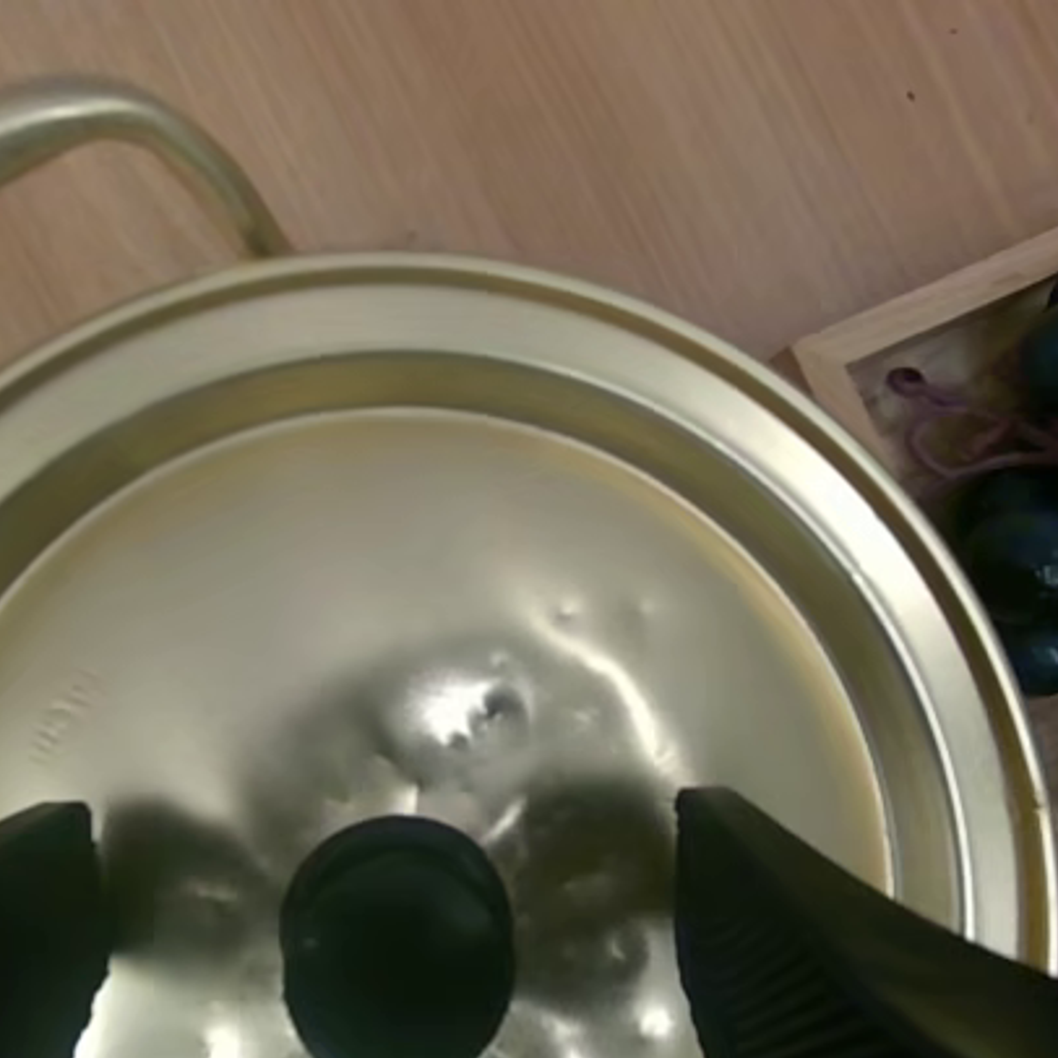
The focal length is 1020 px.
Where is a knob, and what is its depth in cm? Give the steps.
Position in the image: (402, 952)
Opposite edges: (283, 961), (515, 946)
Size in the image = √((515 - 283)² + (961 - 946)²) = 232 px
True size ≈ 2.3 cm
Depth = focal length · true size / size in the image = 1020 · 2.3 / 232 = 10.1 cm
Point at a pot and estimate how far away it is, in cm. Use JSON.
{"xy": [22, 144], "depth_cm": 11.5}
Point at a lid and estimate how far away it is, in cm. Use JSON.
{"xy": [439, 577], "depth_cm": 13.1}
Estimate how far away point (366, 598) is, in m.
0.129
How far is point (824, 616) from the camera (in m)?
0.139
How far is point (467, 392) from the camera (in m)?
0.135
